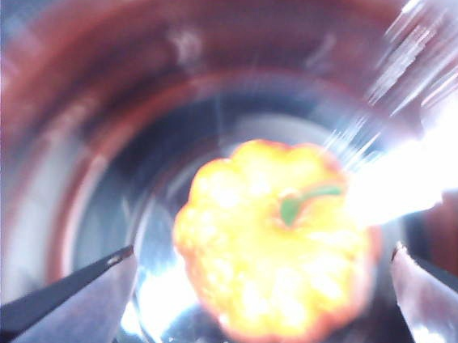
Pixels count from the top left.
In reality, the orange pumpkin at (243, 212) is seven centimetres wide.
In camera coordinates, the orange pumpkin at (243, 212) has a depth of thirteen centimetres.
